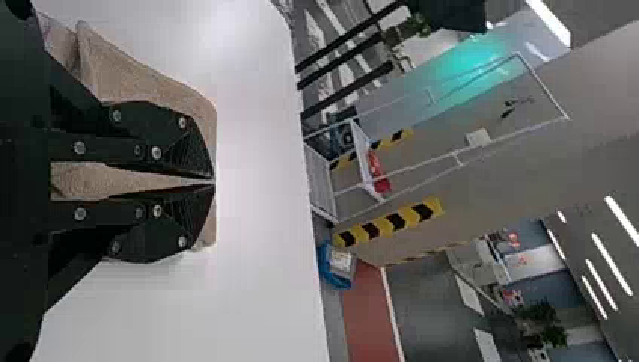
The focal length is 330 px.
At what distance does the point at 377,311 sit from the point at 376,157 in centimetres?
125.4

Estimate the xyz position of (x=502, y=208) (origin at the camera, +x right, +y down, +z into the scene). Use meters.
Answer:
(1.205, 0.198, 2.202)

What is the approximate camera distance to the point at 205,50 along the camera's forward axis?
0.513 metres

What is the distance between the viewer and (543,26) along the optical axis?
2.235 m

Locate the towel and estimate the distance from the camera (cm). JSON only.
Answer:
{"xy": [158, 83], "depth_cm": 36.8}

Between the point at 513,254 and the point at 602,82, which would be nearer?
the point at 602,82

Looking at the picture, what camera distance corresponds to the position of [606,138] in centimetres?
170.7

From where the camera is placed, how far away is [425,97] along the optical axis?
7.865 feet

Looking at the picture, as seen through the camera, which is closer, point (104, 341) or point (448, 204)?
point (104, 341)

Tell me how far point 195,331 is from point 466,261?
267.90 inches

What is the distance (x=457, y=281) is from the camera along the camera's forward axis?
628.3 centimetres

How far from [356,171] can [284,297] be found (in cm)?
213.7

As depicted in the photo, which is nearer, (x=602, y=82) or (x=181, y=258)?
(x=181, y=258)

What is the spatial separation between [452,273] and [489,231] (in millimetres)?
4067

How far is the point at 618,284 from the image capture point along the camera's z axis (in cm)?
696.7

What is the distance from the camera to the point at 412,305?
134.96 inches

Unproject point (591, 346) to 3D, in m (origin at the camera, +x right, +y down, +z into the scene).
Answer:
(9.381, 5.851, 11.415)

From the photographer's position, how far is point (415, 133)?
2398mm
